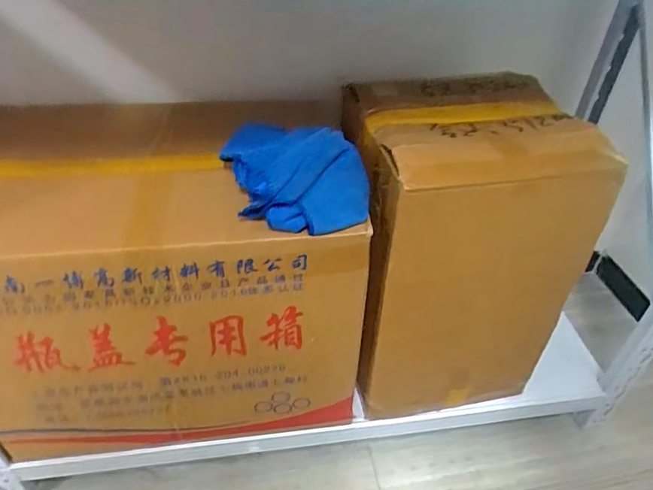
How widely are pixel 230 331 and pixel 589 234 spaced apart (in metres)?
0.517

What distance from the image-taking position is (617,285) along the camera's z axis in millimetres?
1457

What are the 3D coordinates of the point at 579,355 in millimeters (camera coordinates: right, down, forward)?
(511, 222, 1030)

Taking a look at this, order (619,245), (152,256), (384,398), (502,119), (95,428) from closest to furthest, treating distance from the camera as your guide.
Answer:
(152,256)
(502,119)
(95,428)
(384,398)
(619,245)

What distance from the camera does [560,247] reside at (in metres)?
0.719

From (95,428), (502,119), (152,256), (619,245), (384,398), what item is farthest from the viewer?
(619,245)

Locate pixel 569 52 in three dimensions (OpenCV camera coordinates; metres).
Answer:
(0.427, -0.340, 0.898)

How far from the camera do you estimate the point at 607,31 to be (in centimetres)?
93.1

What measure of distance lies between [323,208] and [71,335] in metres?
0.378

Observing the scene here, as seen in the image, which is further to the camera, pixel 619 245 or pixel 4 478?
pixel 619 245

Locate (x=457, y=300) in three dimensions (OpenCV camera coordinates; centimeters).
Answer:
(19.9, 8.6, 77.8)

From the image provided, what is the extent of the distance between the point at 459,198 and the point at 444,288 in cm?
18.0

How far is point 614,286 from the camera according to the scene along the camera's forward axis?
1464 millimetres

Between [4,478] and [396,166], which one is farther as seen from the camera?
[4,478]

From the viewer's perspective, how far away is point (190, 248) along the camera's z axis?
23.89 inches

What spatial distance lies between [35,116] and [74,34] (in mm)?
156

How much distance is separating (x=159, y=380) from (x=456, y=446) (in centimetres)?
63.1

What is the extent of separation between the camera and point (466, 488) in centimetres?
100.5

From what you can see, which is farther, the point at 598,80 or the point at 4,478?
the point at 598,80

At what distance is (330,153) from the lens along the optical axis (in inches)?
24.80

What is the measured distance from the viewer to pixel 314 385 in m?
0.838

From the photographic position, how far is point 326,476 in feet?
3.317

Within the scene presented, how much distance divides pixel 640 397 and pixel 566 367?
0.313 meters
